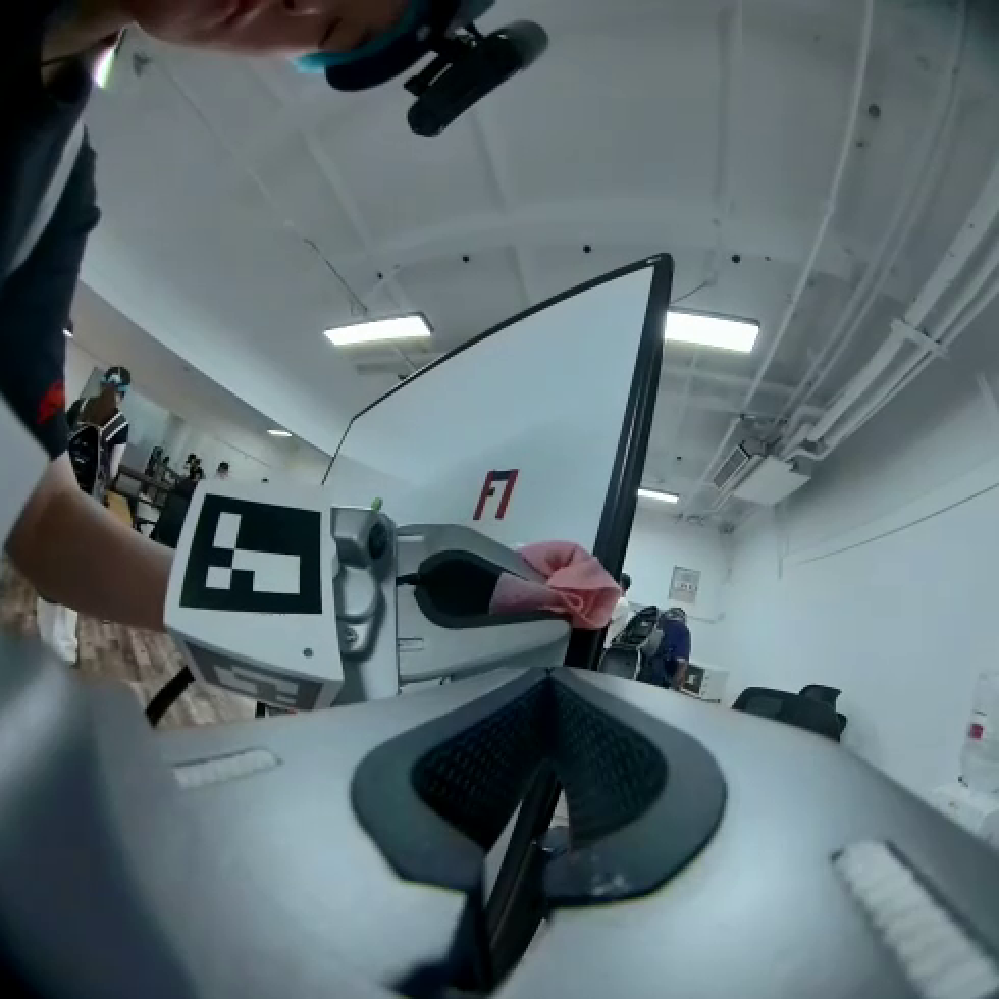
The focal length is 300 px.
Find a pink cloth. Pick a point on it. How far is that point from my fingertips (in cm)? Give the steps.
Where the fingertips would meet: at (527, 654), depth ≈ 10.7 cm
Pink cloth: at (580, 588), depth ≈ 18.1 cm
Forward = object depth − fingertip depth = 18.1 − 10.7 = 7.4 cm
Right of the fingertips ≈ 2.7 cm
Down from the fingertips ≈ -0.6 cm
Total distance = √(forward² + right² + down²) = √(7.4² + 2.7² + (-0.6)²) = 7.9 cm
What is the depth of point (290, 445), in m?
5.33
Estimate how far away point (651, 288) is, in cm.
29.8
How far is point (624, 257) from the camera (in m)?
2.13
